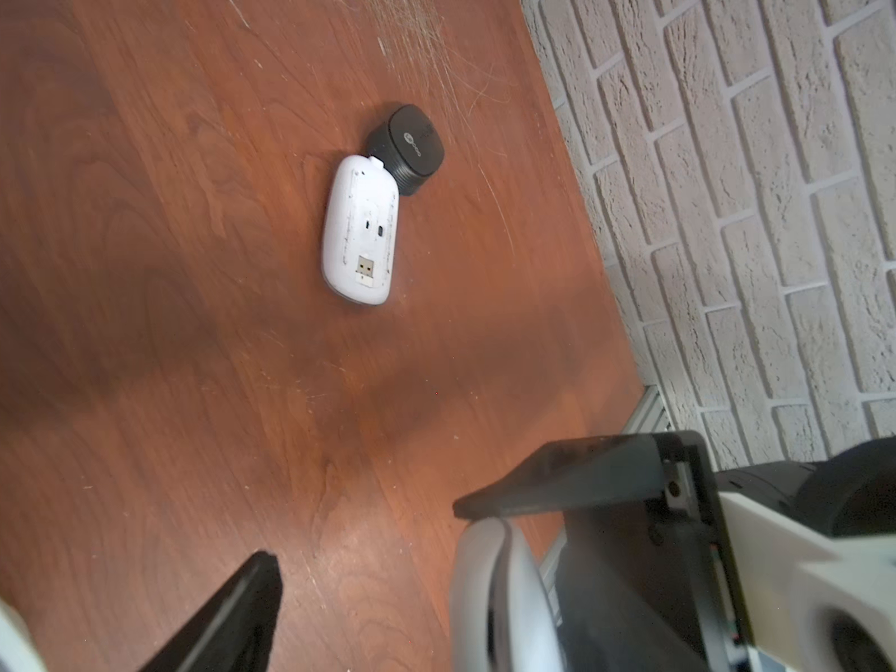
Estimate the distance between the fingertips and the white mouse at (362, 211).
Answer: 24 cm
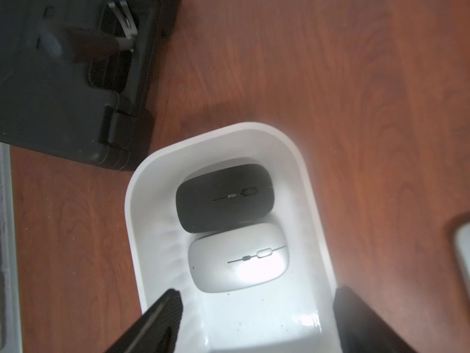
Estimate the distance between the fingertips and the black mouse at (223, 199).
Answer: 12 cm
